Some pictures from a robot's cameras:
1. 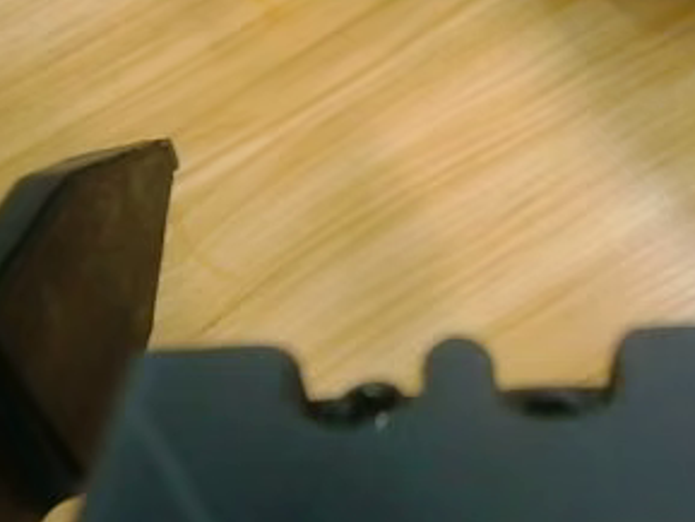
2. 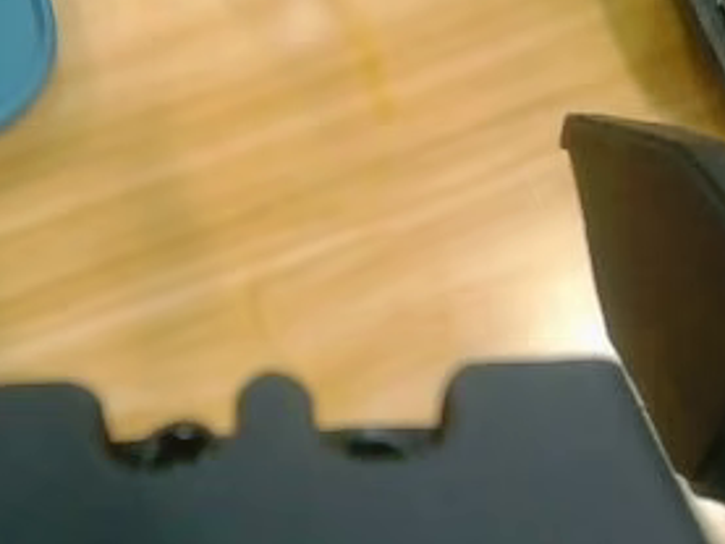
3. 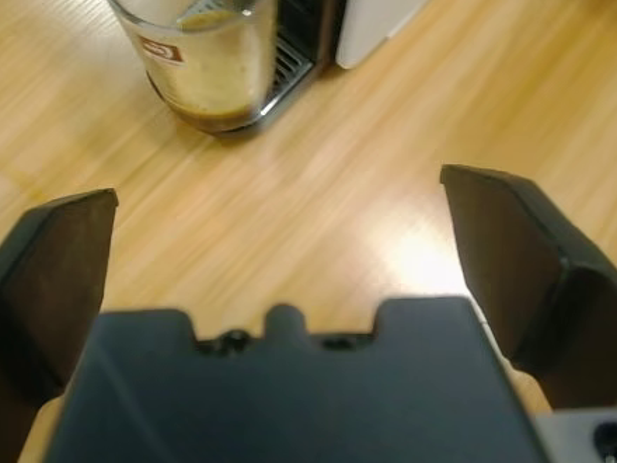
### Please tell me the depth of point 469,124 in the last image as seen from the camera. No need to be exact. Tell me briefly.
270 millimetres or so.

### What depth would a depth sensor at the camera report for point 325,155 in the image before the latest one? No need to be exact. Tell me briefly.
Around 249 millimetres.

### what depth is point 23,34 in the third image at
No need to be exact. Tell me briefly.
256 millimetres or so.

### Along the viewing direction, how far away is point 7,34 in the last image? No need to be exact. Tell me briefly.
Depth: 255 millimetres.

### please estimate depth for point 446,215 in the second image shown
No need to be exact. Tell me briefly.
Somewhere near 252 millimetres.

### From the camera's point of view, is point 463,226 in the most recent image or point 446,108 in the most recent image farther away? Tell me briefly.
That's point 446,108 in the most recent image.

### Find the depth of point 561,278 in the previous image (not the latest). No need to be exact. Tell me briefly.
The depth is 255 millimetres.

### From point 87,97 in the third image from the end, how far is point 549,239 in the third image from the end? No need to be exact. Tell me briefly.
approx 158 millimetres

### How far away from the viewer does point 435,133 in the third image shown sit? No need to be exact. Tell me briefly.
Somewhere near 267 millimetres.

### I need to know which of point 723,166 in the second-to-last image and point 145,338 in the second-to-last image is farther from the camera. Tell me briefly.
Point 145,338 in the second-to-last image lies farther out.

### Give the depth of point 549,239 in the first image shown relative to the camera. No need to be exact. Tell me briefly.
Roughly 225 millimetres from the viewpoint.

